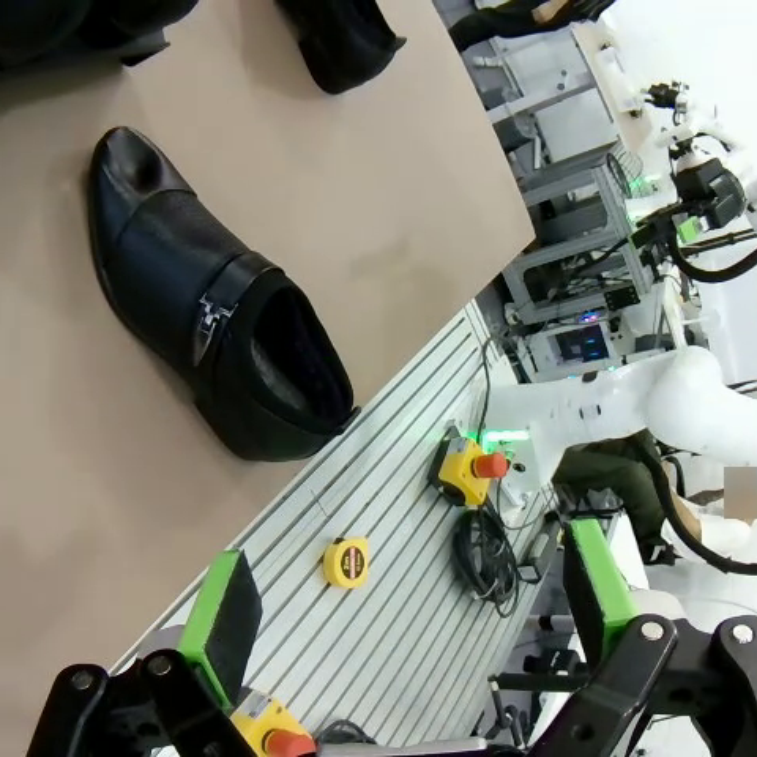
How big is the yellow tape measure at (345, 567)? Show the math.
Real size ≈ 6.1 cm
Opposite edges: (345, 538), (345, 589)
Apparent size = 589 − 538 = 51 px
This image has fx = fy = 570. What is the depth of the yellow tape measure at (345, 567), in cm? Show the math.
Distance from the camera = focal length × real size / apparent size = 570 × 6.1 / 51 = 68.2 cm
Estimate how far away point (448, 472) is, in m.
0.825
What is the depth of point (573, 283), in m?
3.022
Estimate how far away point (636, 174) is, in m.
2.987
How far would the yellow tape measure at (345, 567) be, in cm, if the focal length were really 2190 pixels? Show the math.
Distance from the camera = focal length × real size / apparent size = 2190 × 6.1 / 51 = 261.9 cm
